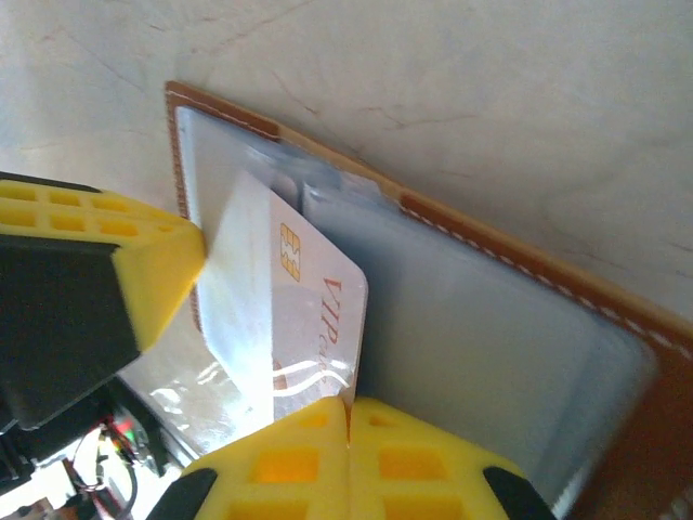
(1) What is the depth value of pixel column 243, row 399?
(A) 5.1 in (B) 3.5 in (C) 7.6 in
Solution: C
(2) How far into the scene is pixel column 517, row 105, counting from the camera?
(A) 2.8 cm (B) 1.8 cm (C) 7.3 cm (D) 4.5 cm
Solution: C
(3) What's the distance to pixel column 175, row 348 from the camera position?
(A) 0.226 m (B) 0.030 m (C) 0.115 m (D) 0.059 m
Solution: A
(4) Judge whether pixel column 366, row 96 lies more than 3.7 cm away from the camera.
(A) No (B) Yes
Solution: B
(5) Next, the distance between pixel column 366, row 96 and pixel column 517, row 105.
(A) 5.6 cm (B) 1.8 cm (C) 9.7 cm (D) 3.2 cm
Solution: D
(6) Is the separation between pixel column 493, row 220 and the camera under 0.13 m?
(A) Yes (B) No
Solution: A
